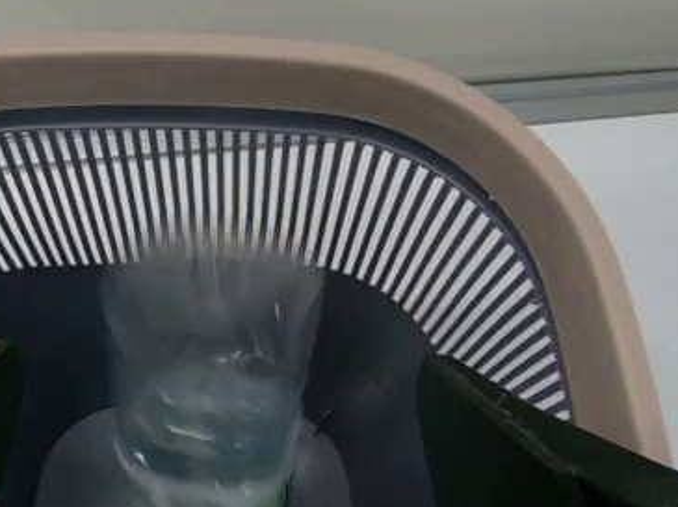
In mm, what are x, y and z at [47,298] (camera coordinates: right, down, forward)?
(-125, 19, 300)

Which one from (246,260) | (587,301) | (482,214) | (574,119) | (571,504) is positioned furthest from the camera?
(574,119)

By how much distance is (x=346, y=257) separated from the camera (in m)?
0.273

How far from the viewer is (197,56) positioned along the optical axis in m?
0.209

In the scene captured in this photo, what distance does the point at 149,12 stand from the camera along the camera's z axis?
19.39 inches

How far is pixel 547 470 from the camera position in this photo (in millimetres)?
89

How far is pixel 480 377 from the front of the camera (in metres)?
0.127

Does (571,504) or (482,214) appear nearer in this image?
(571,504)

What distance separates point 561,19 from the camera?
0.573 meters

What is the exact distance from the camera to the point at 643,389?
0.178m

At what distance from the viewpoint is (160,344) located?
296mm

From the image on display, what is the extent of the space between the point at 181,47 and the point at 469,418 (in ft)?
0.463

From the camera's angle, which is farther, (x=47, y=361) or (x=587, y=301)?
(x=47, y=361)

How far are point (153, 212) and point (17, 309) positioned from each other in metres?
0.087

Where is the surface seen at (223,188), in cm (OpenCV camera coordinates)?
(-4.0, -2.3, 25.3)

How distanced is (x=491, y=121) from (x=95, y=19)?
37.5 cm

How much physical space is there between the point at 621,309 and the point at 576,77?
0.494 meters

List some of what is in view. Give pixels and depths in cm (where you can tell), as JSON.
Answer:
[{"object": "blurry bottle", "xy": [208, 442]}, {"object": "bin", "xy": [151, 73], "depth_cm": 21.2}]
